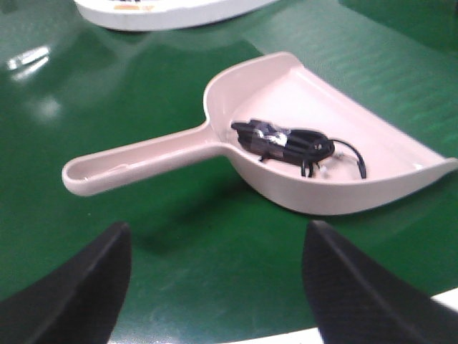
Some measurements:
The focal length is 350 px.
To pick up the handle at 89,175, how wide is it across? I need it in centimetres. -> About 3.0 centimetres.
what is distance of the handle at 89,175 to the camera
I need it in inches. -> 10.6 inches.
